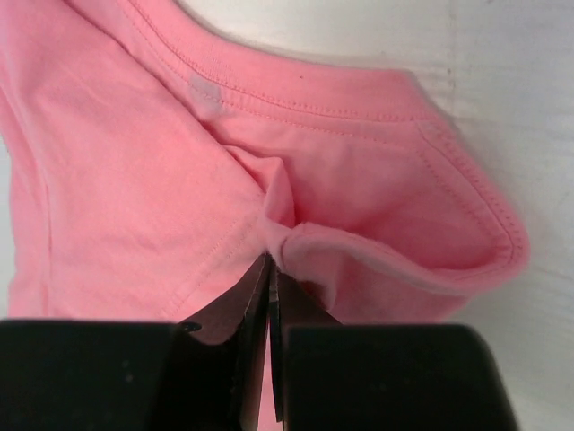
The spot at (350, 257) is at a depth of 0.13 m.
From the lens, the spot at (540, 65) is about 0.09 m away.
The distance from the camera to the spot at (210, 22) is 0.13 m.
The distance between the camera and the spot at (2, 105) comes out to 0.20 m.
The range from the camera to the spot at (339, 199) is 0.13 m.
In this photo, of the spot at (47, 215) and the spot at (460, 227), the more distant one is the spot at (47, 215).
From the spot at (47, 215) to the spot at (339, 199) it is 0.19 m.
